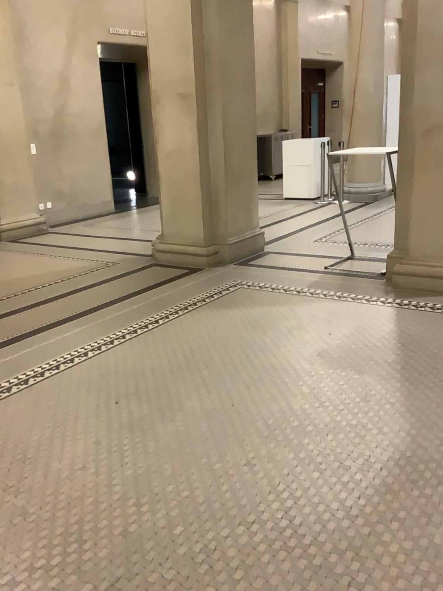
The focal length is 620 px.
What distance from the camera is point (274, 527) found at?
230cm

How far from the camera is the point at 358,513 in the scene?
7.77 feet

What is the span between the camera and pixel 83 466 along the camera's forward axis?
276 cm

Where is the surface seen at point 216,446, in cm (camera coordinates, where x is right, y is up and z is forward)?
(-2, -71, 288)

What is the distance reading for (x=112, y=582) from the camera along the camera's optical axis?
206 cm

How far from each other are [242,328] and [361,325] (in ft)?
2.74

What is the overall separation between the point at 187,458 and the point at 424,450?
1063 mm

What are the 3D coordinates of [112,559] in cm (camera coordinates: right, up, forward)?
(-39, -94, 217)

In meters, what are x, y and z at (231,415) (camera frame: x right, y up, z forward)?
(0.05, -0.62, 3.18)

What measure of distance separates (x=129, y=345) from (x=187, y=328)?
48 cm

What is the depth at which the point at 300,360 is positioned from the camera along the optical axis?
12.5 ft

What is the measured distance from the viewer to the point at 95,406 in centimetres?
335

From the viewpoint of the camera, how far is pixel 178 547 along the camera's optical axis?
7.26 feet

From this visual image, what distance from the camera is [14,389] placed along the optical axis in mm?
3614

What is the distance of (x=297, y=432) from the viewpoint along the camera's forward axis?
117 inches
